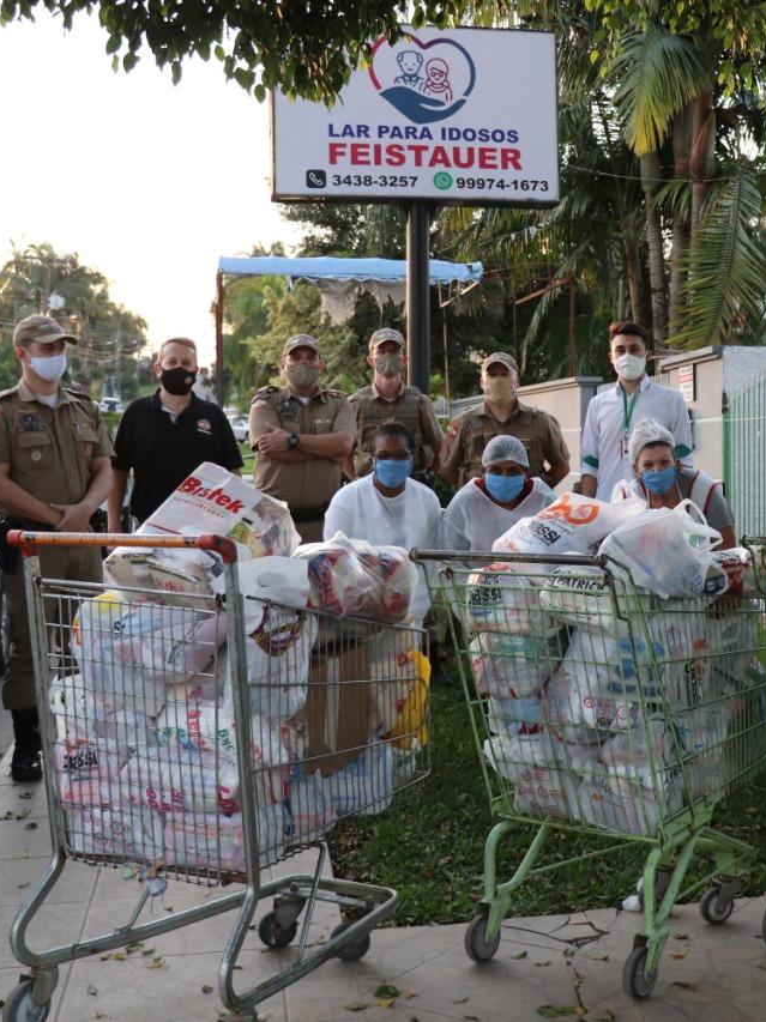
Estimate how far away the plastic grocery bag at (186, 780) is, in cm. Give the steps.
Edges: (119, 772), (240, 803)
Physical span ≈ 33.1 cm
Apparent span = √((240 - 119)² + (803 - 772)²) = 125 px
Focal length ≈ 1340 px
Distance from the camera = focal length × physical span / apparent span = 1340 × 33.1 / 125 = 354.8 cm
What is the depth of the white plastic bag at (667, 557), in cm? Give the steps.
Edges: (598, 547), (717, 547)
Physical span ≈ 32.8 cm
Apparent span = 717 - 598 = 119 px
Distance from the camera = focal length × physical span / apparent span = 1340 × 32.8 / 119 = 369.3 cm
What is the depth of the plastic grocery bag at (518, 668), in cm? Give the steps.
Edges: (469, 644), (566, 644)
Physical span ≈ 27.5 cm
Apparent span = 566 - 469 = 97 px
Distance from the camera = focal length × physical span / apparent span = 1340 × 27.5 / 97 = 379.9 cm
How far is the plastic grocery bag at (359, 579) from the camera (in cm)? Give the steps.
Edges: (290, 556), (417, 570)
Physical span ≈ 36.2 cm
Apparent span = √((417 - 290)² + (570 - 556)²) = 128 px
Distance from the camera = focal length × physical span / apparent span = 1340 × 36.2 / 128 = 379.0 cm
